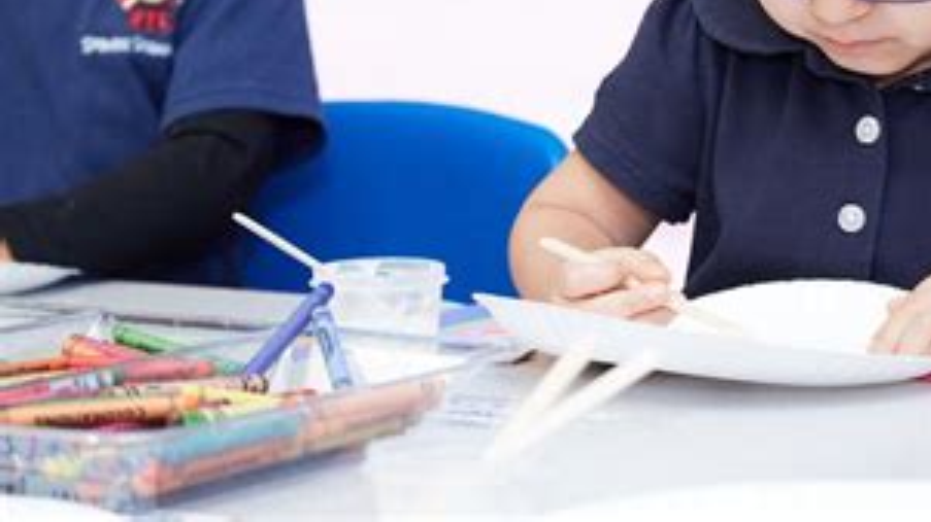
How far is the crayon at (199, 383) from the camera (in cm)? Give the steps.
Edges: (106, 390), (268, 391)
True span ~ 5.6 cm
Apparent span = sqrt((268 - 106)**2 + (391 - 390)**2) = 162 px
Focal length ~ 4670 px
Depth = focal length * true span / apparent span = 4670 * 5.6 / 162 = 161.4 cm
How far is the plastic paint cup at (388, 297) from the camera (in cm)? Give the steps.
Edges: (311, 282), (444, 292)
True span ~ 5.1 cm
Apparent span = sqrt((444 - 311)**2 + (292 - 282)**2) = 133 px
Depth = focal length * true span / apparent span = 4670 * 5.1 / 133 = 179.1 cm
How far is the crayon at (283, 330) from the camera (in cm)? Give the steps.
Edges: (331, 283), (246, 378)
True span ~ 4.6 cm
Apparent span = sqrt((331 - 246)**2 + (378 - 283)**2) = 127 px
Depth = focal length * true span / apparent span = 4670 * 4.6 / 127 = 169.1 cm
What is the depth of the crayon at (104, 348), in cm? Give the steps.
Edges: (66, 341), (144, 356)
True span ~ 2.9 cm
Apparent span = sqrt((144 - 66)**2 + (356 - 341)**2) = 79 px
Depth = focal length * true span / apparent span = 4670 * 2.9 / 79 = 171.4 cm
